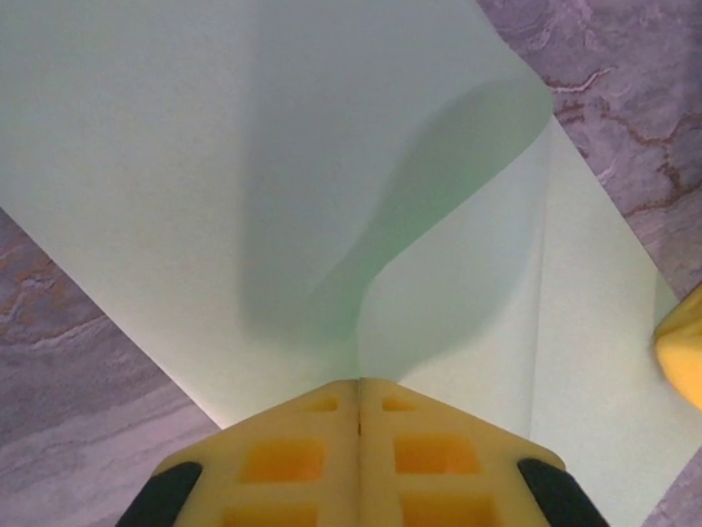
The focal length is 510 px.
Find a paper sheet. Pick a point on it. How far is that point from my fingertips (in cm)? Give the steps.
Where the fingertips would meet: pixel (355, 408), depth ~ 9.3 cm
Paper sheet: pixel (187, 101), depth ~ 9.4 cm
Forward = object depth - fingertip depth = 9.4 - 9.3 = 0.1 cm
Right of the fingertips ~ -3.1 cm
Down from the fingertips ~ -5.7 cm
Total distance = sqrt(forward**2 + right**2 + down**2) = sqrt(0.1**2 + (-3.1)**2 + (-5.7)**2) = 6.5 cm
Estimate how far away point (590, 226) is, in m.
0.121
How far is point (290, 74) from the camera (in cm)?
10.0
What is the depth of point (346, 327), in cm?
10.3
